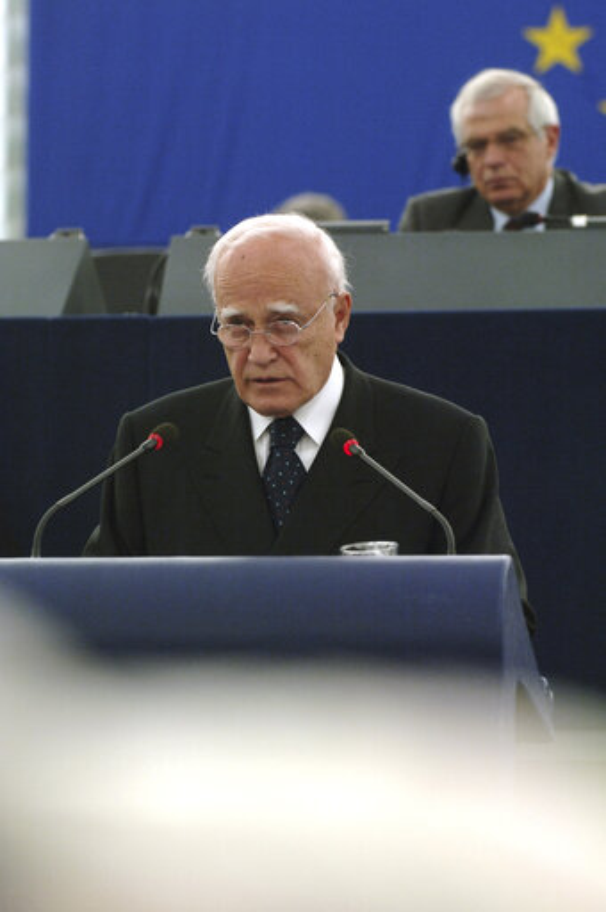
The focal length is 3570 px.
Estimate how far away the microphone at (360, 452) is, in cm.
485.7
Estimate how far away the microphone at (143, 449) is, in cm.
508.6
